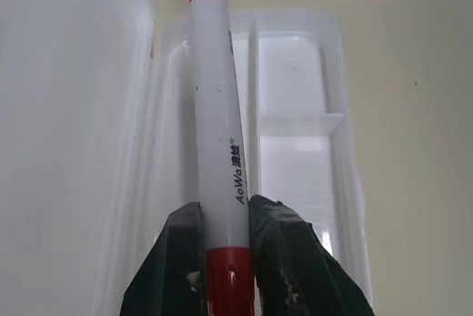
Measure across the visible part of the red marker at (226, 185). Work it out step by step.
True span ≈ 1.3 cm
Opposite edges: (199, 187), (245, 184)
Span in the image = √((245 - 199)² + (187 - 184)²) = 46 px
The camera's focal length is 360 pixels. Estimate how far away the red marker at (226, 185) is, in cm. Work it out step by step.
Distance = focal length × true span / span in the image = 360 × 1.3 / 46 = 10.2 cm
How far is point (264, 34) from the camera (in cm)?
18.7
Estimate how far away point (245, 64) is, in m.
0.181
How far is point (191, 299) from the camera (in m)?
0.063
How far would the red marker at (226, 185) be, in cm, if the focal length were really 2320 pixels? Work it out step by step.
Distance = focal length × true span / span in the image = 2320 × 1.3 / 46 = 65.6 cm
